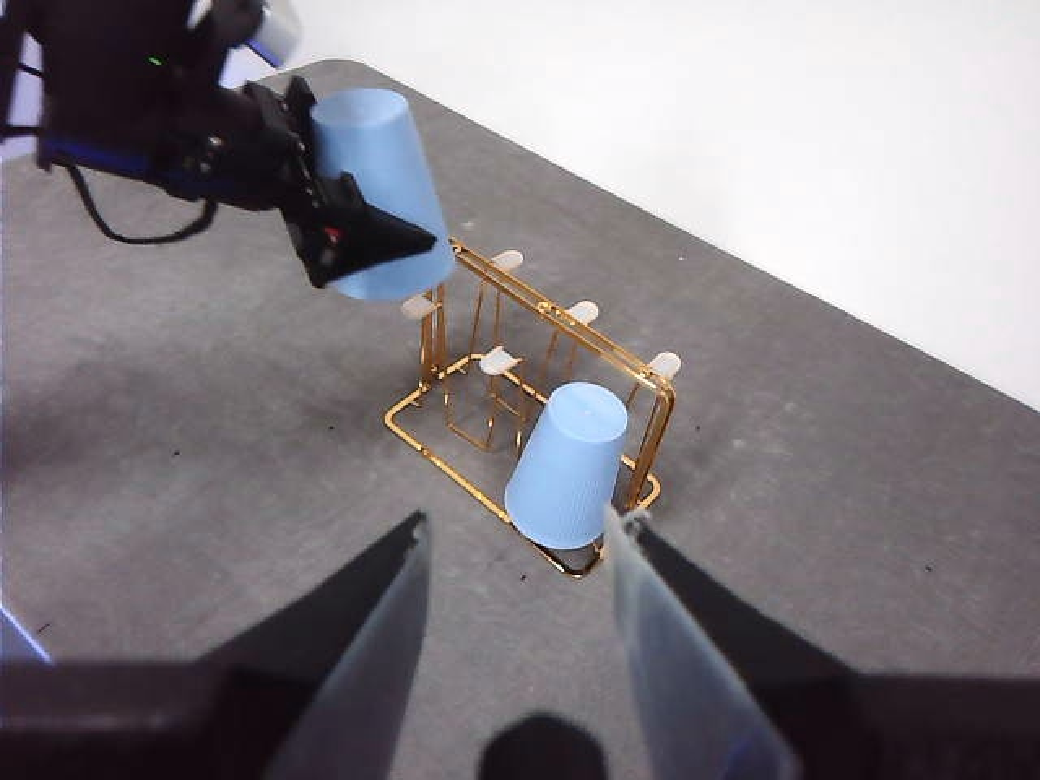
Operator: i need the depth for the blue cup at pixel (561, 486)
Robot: It's roughly 19.6 inches from the lens.
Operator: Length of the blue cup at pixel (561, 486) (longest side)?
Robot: It's 4.9 inches long.
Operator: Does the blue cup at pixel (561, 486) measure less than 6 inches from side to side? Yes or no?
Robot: Yes
